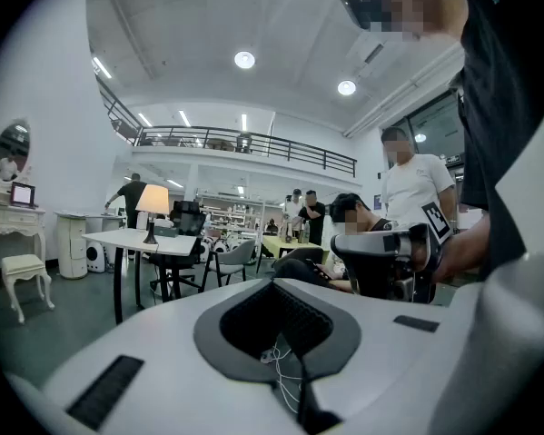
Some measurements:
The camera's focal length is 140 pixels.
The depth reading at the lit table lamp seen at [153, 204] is 0.65 metres.
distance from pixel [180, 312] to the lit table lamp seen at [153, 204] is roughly 0.89 metres
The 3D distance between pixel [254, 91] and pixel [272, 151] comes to 2.26 metres.
